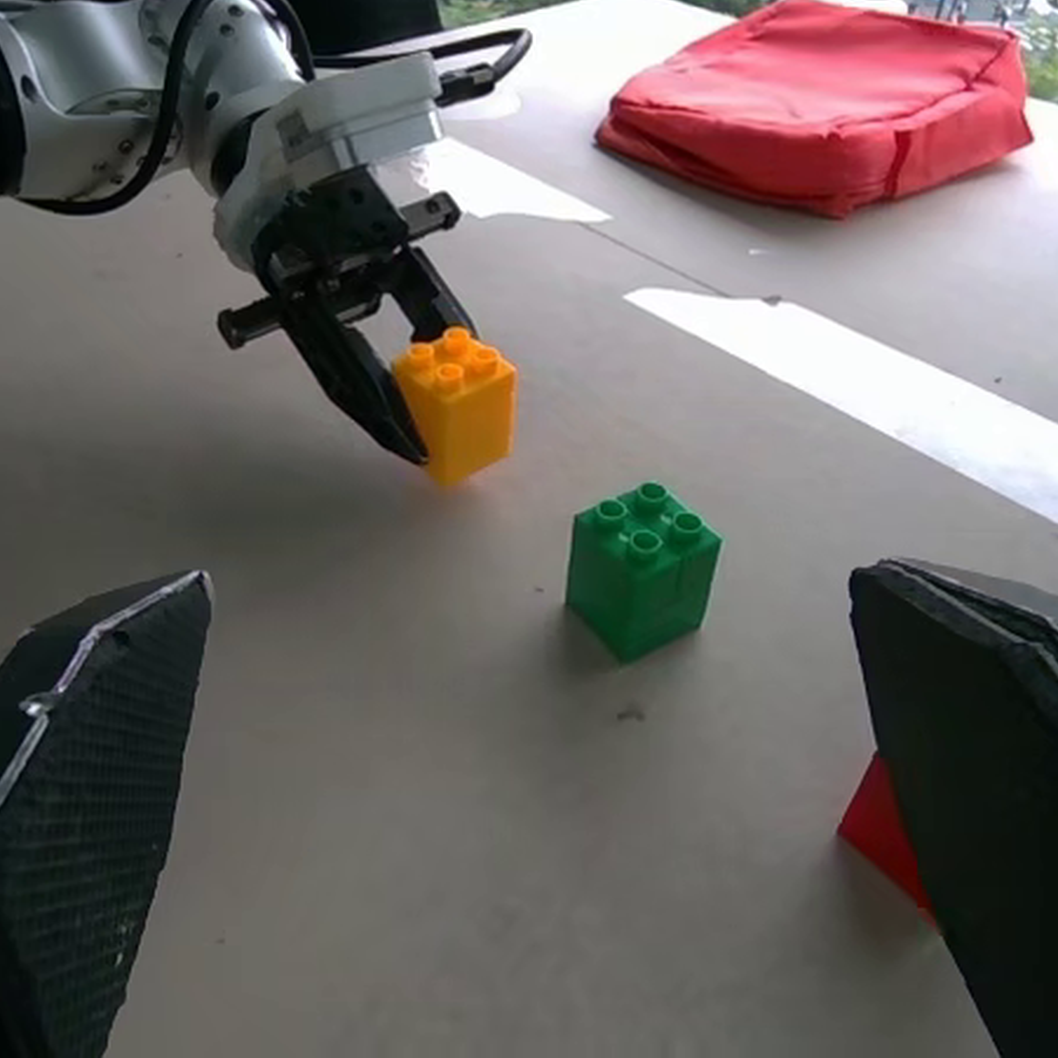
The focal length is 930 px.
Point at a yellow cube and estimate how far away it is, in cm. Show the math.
Position in the image: (456, 402)
Edges: (441, 338), (489, 465)
Size in pixels = sqrt((489 - 441)^2 + (465 - 338)^2) = 136 px
Physical size: about 4.6 cm
Distance from the camera = focal length * physical size / size in pixels = 930 * 4.6 / 136 = 31.5 cm
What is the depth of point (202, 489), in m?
0.327
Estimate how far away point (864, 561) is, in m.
0.294
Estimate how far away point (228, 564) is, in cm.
29.9
